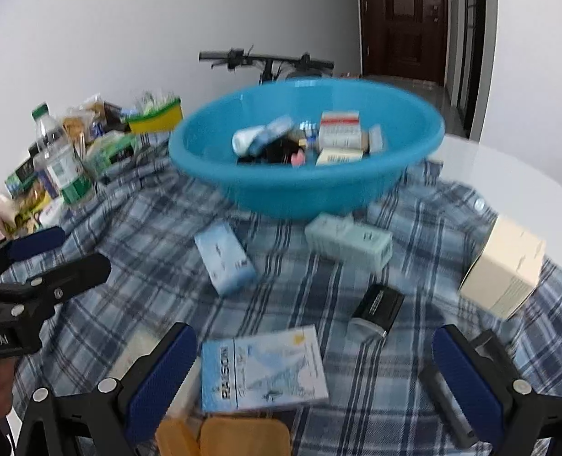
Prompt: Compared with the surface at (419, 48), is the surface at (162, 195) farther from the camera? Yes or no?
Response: No

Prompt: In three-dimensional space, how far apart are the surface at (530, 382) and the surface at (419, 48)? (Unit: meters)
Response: 4.194 m

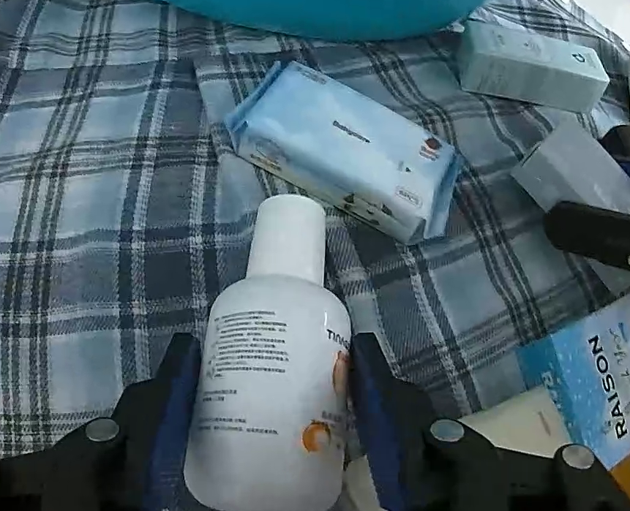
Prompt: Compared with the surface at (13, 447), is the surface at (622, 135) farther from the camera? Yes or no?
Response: Yes

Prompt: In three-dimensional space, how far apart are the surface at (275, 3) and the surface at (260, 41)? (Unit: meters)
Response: 0.033 m

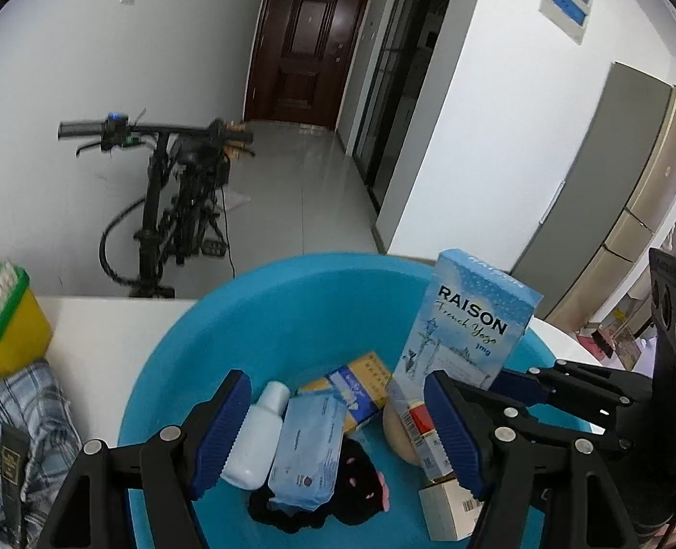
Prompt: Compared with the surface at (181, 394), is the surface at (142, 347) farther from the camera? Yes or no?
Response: Yes

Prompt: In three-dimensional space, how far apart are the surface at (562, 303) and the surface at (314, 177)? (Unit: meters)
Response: 2.038 m

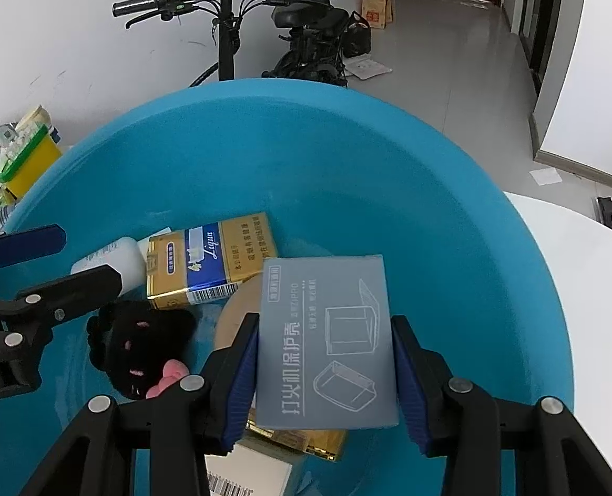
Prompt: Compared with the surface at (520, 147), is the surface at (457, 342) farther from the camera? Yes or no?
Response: No

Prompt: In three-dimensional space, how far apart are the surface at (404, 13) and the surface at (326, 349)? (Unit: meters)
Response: 3.082 m

